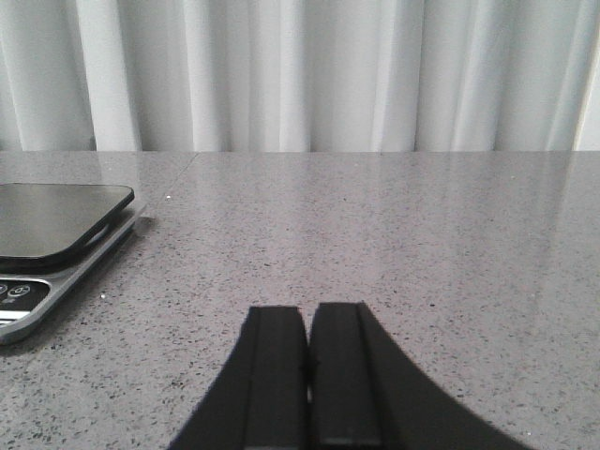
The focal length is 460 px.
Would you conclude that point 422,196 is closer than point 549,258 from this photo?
No

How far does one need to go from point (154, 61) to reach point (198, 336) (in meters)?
0.52

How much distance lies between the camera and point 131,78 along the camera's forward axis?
66.3 cm

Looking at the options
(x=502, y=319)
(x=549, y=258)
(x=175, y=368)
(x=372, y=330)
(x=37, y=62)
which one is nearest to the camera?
(x=372, y=330)

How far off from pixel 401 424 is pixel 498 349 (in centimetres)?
22.8

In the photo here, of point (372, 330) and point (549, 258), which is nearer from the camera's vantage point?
point (372, 330)

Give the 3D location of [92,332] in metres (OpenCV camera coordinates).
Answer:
(-0.122, 0.070, 0.278)

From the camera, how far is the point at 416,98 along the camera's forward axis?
685mm

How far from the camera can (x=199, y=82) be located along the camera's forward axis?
65.7 centimetres

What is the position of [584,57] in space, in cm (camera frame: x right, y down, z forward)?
(40.3, -21.9, 65.2)

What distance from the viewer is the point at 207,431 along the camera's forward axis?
6.6cm

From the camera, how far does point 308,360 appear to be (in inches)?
3.50

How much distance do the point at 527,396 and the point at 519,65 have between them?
57.5 cm

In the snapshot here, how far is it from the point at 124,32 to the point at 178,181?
24.7 centimetres

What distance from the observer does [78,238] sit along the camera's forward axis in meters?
0.32

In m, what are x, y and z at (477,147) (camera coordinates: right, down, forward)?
(0.272, -0.100, 0.698)

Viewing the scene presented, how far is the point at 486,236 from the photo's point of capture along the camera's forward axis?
0.41 m

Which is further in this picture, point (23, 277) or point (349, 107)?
point (349, 107)

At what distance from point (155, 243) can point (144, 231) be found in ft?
0.10

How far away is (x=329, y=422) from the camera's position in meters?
0.07

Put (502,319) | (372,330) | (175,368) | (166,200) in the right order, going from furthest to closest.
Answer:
(166,200) > (502,319) > (175,368) > (372,330)

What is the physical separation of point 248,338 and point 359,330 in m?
0.02

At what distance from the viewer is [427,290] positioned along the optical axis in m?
0.32
